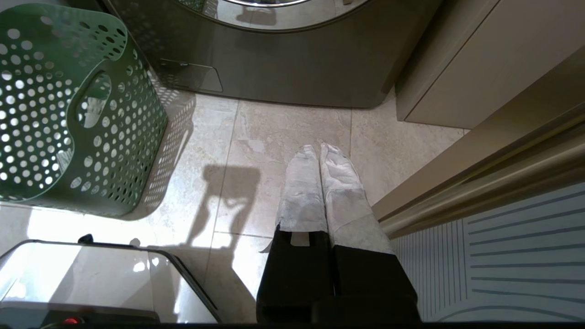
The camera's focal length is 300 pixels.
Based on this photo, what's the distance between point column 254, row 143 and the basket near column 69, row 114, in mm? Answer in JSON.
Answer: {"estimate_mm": 417}
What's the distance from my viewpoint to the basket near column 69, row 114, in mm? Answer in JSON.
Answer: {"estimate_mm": 432}
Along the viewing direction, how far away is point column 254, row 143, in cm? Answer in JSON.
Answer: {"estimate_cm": 78.0}
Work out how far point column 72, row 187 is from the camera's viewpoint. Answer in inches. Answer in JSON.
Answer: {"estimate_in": 18.7}
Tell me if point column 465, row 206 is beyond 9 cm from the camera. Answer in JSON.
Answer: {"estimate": true}
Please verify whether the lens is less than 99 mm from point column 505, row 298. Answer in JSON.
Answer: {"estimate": false}
